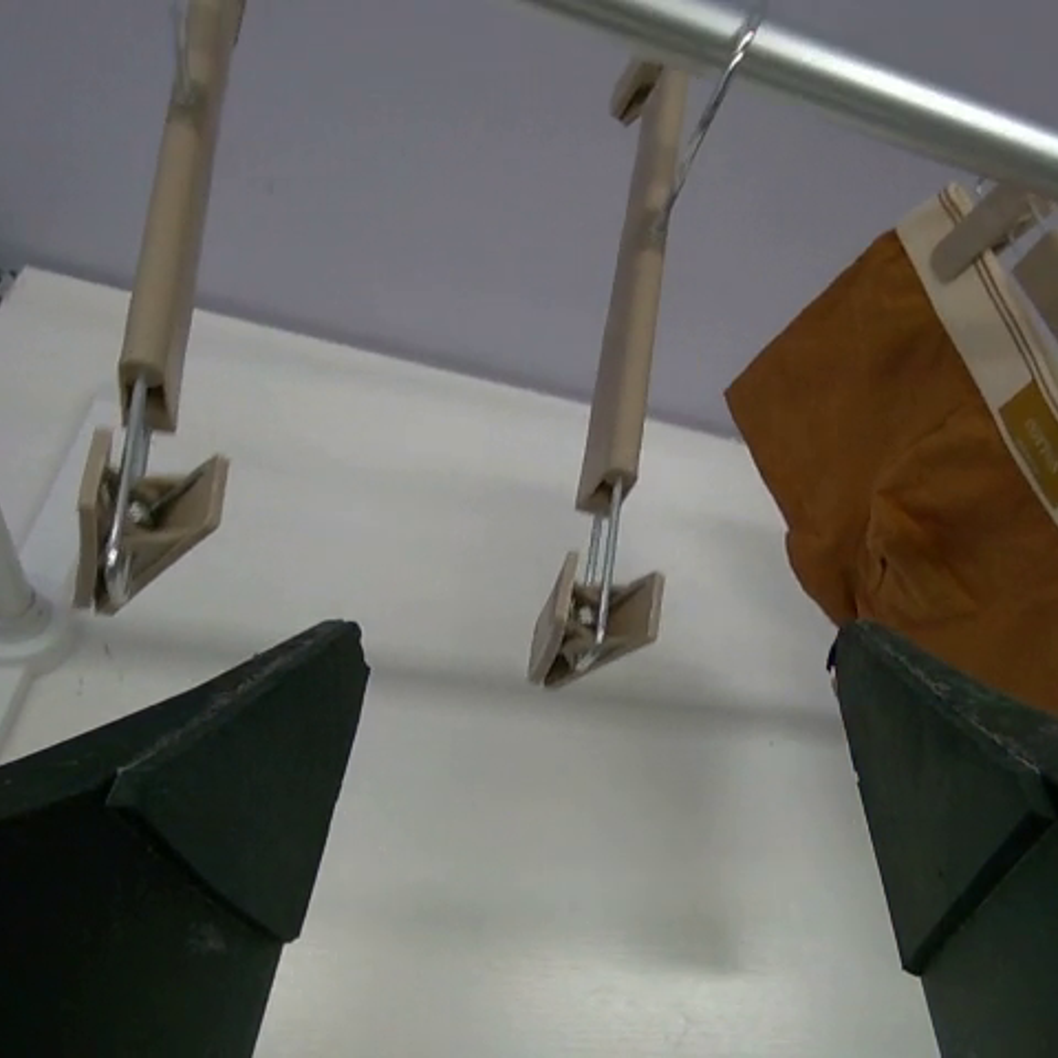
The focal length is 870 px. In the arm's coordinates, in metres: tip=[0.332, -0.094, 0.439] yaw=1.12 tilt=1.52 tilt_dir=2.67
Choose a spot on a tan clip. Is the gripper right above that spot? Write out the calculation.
Tan clip: at (181, 508)
Going straight down, the gripper lands at: (367, 993)
Gap right in the image ≈ -0.085 m
Gap up in the image ≈ 0.049 m
Image right, in the arm's axes = (cos(yaw), sin(yaw)) = (cos(1.12), sin(1.12)) = (0.436, 0.900)
Image up, in the arm's axes = (-sin(yaw), cos(yaw)) = (-0.900, 0.436)
Move = gap right × image right + gap up × image up = -0.085 × (0.436, 0.900) + 0.049 × (-0.900, 0.436) = (-0.081, -0.055) m
Goal = tip + move = (0.332, -0.094) + (-0.081, -0.055) = (0.251, -0.149) m
Length of the move = √((-0.081)² + (-0.055)²) = 0.098 m
Lined up (within 0.02 m)? 0.098 ≥ 0.02, so no
